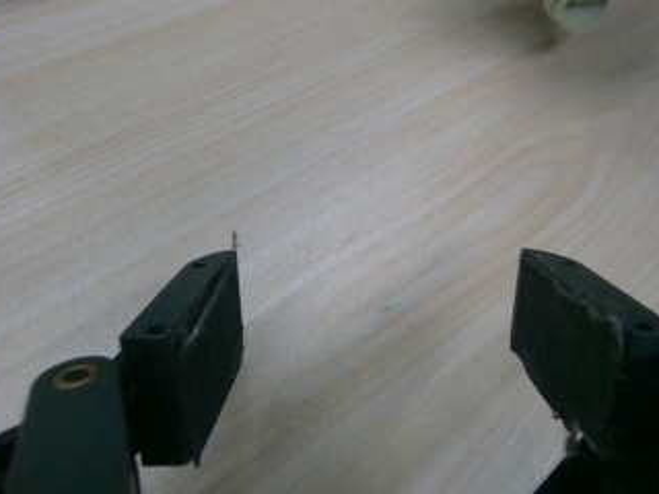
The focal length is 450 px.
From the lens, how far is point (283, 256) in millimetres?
129

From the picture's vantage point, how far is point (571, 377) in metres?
0.075

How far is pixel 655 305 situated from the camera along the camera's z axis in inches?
5.40

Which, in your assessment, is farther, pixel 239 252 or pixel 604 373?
pixel 239 252

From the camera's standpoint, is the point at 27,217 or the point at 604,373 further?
the point at 27,217

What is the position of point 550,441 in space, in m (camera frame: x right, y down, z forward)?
(0.058, 0.051, 0.115)

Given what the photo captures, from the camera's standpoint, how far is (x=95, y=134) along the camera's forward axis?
140mm

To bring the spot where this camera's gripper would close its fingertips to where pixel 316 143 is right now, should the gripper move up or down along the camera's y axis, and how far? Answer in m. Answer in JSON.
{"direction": "up", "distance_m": 0.042}

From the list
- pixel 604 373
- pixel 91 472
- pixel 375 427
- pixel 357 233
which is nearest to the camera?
pixel 91 472

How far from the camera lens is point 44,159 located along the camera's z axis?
134mm

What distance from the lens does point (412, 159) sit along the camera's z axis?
0.151 metres

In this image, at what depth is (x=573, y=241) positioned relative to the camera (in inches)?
5.67

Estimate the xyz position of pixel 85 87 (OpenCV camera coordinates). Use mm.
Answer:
(-79, -52, 147)

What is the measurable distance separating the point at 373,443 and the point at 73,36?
0.537ft

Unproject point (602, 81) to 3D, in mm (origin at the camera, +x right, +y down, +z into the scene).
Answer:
(114, -69, 182)

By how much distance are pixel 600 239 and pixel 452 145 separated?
0.059 meters

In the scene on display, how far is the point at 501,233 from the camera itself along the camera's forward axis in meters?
0.142

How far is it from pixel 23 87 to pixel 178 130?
51mm

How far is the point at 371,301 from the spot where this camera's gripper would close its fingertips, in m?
0.015

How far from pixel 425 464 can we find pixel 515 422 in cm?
2.8

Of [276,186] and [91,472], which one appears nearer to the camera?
[91,472]

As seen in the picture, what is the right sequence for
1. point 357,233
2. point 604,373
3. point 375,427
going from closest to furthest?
point 604,373
point 375,427
point 357,233

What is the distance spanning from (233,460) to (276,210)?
68 millimetres

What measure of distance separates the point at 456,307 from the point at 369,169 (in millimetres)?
52

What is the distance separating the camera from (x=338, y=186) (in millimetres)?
142

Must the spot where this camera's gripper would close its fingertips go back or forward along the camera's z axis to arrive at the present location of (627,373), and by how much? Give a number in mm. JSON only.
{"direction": "back", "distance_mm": 49}

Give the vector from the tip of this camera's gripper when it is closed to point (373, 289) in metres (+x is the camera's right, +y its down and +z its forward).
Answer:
(-0.001, 0.005, 0.015)
